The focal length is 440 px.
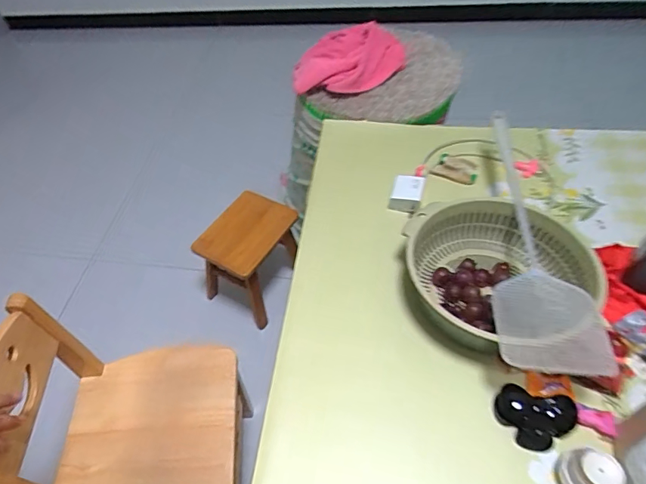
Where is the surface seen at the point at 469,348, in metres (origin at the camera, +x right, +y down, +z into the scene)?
(0.184, 0.136, 0.592)

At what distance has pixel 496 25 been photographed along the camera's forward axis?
219.6 centimetres

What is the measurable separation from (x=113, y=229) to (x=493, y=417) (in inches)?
78.72

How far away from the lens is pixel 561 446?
1.708 ft

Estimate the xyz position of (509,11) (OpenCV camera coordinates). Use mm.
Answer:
(848, -1063, 2149)

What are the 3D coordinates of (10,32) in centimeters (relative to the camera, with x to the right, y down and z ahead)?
(-166.9, -112.1, 218.9)

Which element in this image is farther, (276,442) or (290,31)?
(290,31)

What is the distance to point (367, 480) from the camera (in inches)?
21.08

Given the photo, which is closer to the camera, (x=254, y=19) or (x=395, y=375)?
(x=395, y=375)

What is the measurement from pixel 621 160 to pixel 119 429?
3.188 feet

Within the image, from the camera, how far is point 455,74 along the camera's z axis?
3.195 feet

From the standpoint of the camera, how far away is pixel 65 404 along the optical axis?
0.869 metres

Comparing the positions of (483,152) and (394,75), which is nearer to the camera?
(483,152)

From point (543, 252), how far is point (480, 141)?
0.277m

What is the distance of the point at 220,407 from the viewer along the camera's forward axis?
2.434ft

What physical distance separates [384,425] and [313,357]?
0.130 m

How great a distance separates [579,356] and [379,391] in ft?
0.749

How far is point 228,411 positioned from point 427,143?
612 mm

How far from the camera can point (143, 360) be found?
0.789 meters

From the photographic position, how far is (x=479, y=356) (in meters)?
0.585

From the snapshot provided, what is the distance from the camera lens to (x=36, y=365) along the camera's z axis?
0.611 m

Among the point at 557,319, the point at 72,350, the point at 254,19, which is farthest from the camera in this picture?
the point at 254,19

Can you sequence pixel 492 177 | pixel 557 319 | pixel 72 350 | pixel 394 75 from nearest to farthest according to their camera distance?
pixel 557 319, pixel 72 350, pixel 492 177, pixel 394 75
